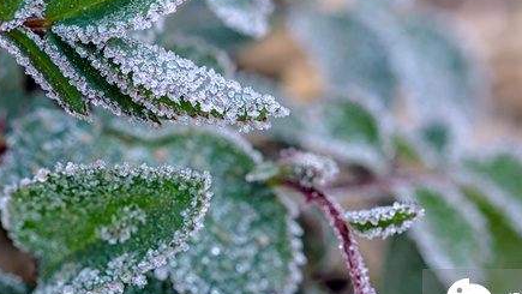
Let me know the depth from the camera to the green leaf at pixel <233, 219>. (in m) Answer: Estimated at 0.151 meters.
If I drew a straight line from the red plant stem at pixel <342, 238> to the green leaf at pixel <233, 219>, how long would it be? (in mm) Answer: It's about 21 millimeters.
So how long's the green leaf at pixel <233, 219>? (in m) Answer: Around 0.041 meters, longest side.
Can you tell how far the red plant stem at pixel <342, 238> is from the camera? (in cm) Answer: Maybe 13.4 centimeters.
